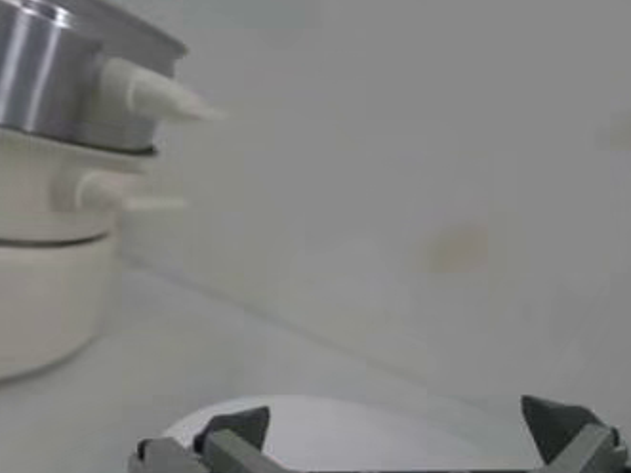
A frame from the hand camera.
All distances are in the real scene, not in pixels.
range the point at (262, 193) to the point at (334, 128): 10 centimeters.
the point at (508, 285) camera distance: 62 centimeters.
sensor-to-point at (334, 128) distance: 64 centimeters.
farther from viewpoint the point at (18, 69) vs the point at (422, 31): The point at (422, 31).
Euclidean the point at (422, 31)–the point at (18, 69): 41 centimeters.
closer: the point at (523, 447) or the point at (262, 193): The point at (523, 447).
